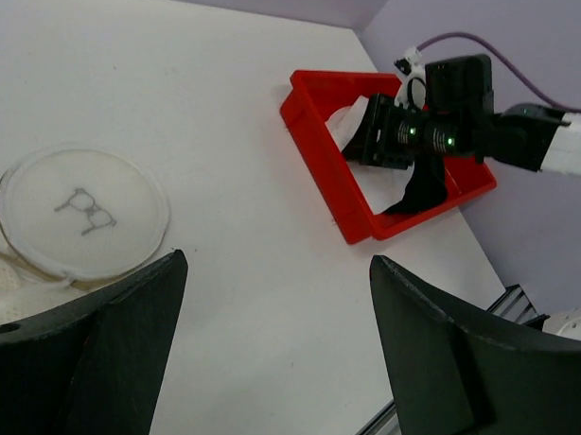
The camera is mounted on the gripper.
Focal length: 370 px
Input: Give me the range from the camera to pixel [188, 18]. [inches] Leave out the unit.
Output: 23.9
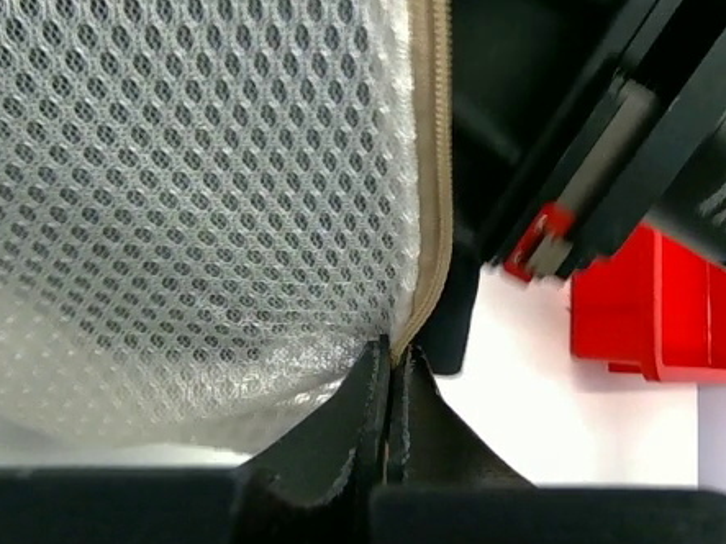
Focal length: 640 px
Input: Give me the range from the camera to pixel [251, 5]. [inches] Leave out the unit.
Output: 3.9
